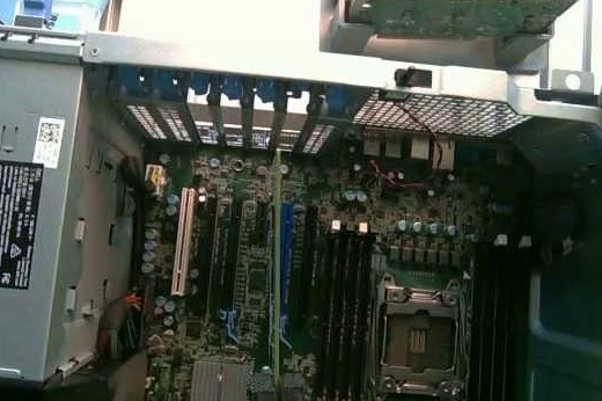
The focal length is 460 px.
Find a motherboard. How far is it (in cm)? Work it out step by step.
Pixel: (327, 278)
Edges: (140, 291), (514, 305)
Apparent span = sqrt((514 - 140)^2 + (305 - 291)^2) = 374 px
Actual span ≈ 30.5 cm
Depth = focal length * actual span / apparent span = 460 * 30.5 / 374 = 37.5 cm
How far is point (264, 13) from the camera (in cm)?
41.5
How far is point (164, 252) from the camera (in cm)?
37.6
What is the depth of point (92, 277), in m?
0.287
